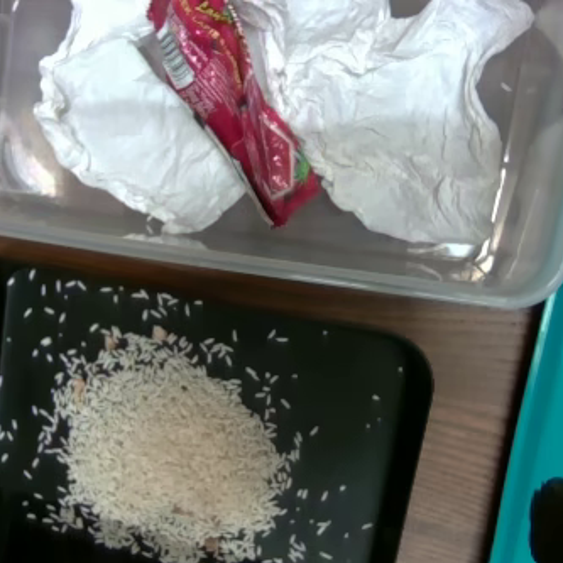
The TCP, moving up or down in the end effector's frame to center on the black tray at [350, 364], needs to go 90 mm down.
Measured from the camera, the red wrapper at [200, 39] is 268 mm away.
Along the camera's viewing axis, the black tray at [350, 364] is 303 mm out.
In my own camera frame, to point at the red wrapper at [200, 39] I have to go up.
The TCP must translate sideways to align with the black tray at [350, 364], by 43 mm right.
